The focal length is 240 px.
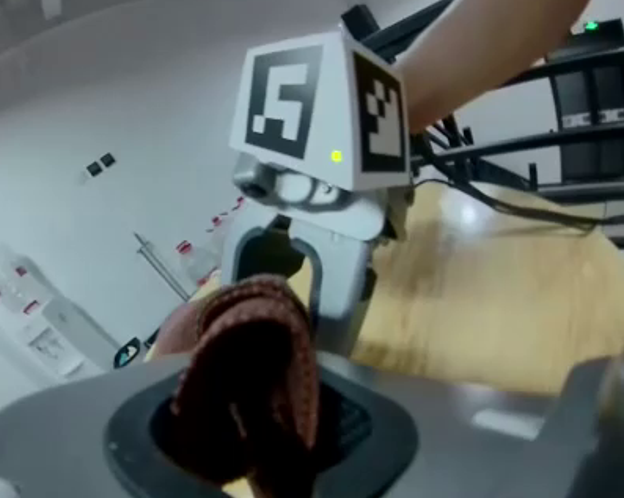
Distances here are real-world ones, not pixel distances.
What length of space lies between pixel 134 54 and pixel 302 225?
2.144 metres

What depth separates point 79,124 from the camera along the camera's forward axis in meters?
0.938

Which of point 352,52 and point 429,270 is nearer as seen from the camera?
point 352,52

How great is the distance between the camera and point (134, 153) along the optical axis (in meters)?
1.243

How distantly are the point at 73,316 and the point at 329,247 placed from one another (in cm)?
164.7

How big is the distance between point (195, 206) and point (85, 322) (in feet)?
3.697

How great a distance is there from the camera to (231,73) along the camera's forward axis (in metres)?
1.715

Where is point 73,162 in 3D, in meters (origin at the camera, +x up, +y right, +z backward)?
(0.550, -1.476, -0.952)

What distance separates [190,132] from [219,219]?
2.376 feet

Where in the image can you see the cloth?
(247, 380)

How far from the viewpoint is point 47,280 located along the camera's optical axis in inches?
35.13

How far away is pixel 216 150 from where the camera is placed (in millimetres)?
1687

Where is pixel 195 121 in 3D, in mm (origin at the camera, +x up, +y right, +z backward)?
(1007, -866, -1541)

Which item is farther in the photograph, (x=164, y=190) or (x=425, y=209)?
(x=164, y=190)

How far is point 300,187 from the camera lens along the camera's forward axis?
0.116 m

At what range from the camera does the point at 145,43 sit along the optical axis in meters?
1.140

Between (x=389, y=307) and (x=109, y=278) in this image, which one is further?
(x=109, y=278)

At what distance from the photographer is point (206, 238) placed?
169.6cm
